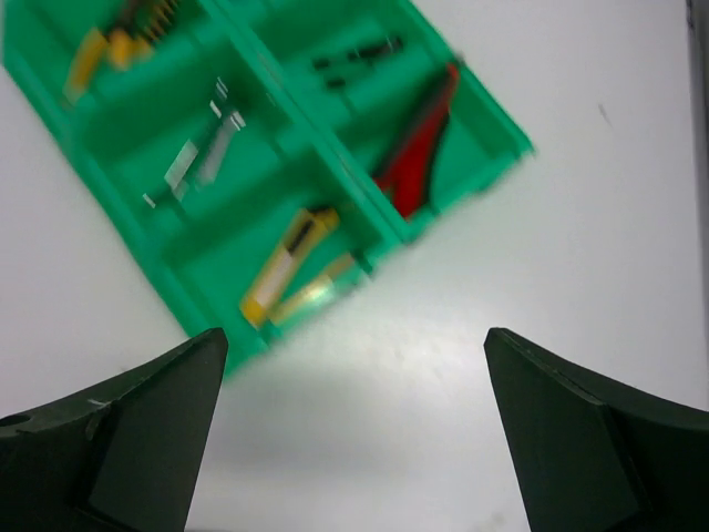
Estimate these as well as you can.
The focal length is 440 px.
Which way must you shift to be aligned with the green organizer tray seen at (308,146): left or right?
Left.

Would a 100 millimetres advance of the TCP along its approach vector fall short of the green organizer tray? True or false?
True.

